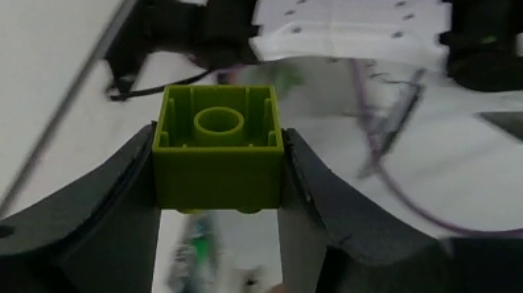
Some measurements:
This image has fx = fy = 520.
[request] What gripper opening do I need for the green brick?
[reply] roughly 31mm
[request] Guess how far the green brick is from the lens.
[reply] roughly 124mm
